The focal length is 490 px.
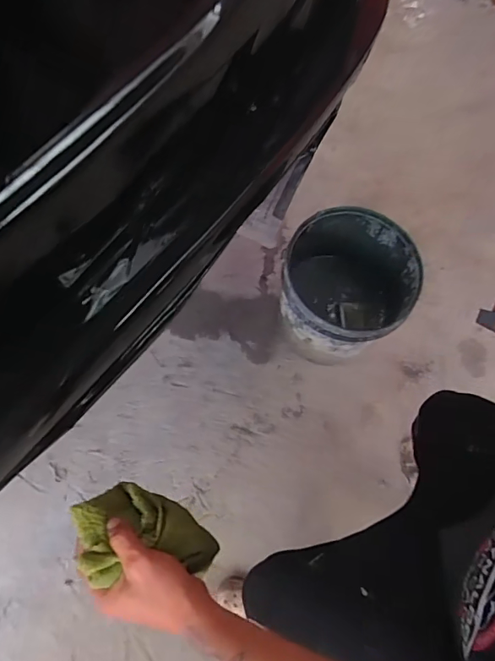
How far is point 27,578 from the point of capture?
3.614 feet

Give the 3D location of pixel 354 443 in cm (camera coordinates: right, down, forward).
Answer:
(27.3, 28.8, 124.3)

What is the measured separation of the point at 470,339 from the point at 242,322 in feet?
2.126

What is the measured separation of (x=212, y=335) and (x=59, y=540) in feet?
2.031

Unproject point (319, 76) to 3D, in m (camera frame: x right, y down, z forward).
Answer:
(0.130, -0.457, 0.875)

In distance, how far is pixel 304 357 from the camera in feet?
4.292

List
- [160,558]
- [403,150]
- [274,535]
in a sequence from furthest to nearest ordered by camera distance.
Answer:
[403,150]
[274,535]
[160,558]

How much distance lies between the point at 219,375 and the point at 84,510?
81.8 cm

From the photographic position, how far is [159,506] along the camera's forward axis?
0.492 metres

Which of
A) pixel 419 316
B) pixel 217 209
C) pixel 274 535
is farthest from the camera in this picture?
pixel 419 316

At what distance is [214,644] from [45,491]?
0.894m

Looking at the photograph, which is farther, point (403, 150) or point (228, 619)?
point (403, 150)

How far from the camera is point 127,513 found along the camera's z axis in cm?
49.0

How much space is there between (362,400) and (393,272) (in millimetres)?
347

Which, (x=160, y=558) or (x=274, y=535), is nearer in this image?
(x=160, y=558)

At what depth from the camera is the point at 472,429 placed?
74.9cm

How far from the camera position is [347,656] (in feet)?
1.841

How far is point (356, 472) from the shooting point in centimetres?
121.2

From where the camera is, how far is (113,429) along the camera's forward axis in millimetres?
1208

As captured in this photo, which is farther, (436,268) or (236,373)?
(436,268)

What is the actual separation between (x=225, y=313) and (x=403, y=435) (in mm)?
575

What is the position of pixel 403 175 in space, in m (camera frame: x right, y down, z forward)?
(0.506, -0.503, 1.578)

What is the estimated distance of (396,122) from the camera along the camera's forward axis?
5.379ft
